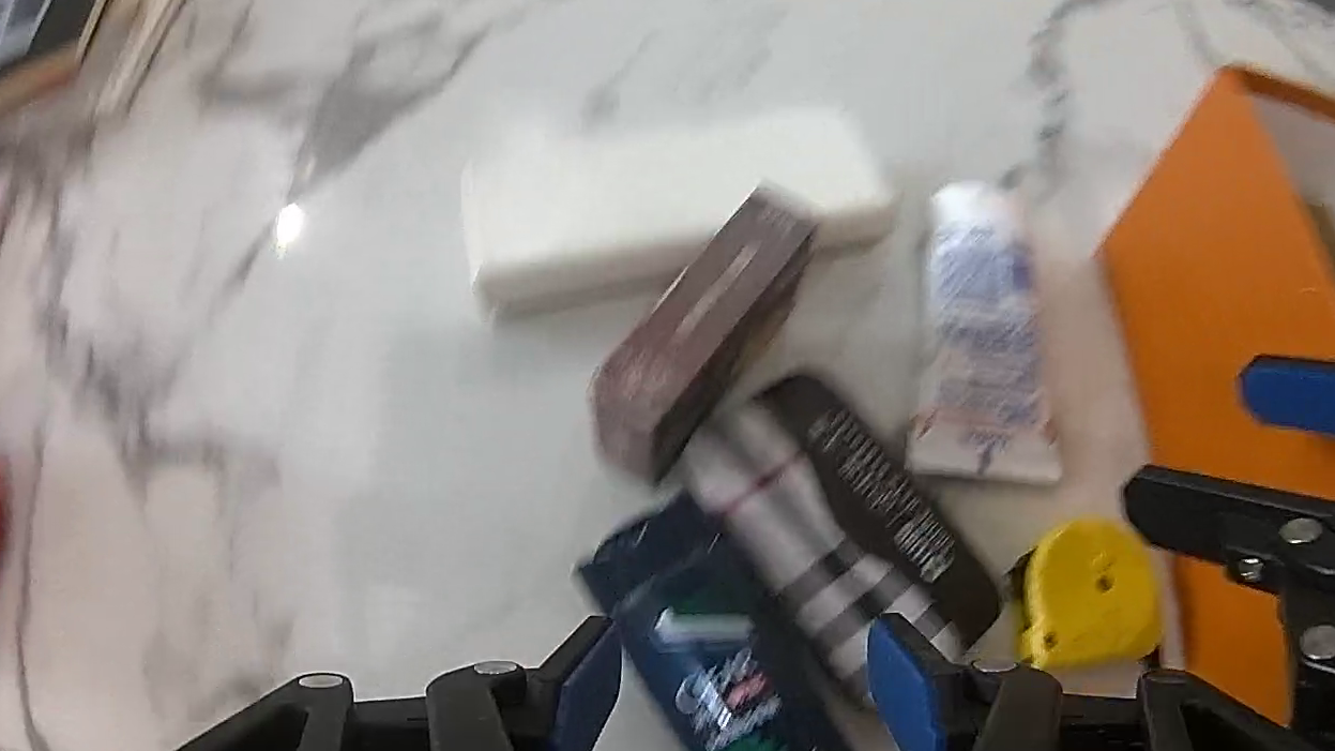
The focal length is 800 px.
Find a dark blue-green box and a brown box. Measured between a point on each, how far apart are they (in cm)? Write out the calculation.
Dark blue-green box: pixel (741, 725), depth ≈ 21.4 cm
Brown box: pixel (703, 329), depth ≈ 22.8 cm
Offset across the image ≈ 11.2 cm
Depth offset = 22.8 - 21.4 = 1.4 cm
Total distance = sqrt(offset across the image^2 + depth offset^2) = sqrt(11.2^2 + 1.4^2) = 11.3 cm
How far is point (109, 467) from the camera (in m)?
0.249
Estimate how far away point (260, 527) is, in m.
0.249
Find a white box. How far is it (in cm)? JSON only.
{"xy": [666, 222], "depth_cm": 27.5}
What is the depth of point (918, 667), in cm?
11.3
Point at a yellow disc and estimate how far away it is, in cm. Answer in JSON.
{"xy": [1089, 591], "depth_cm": 24.8}
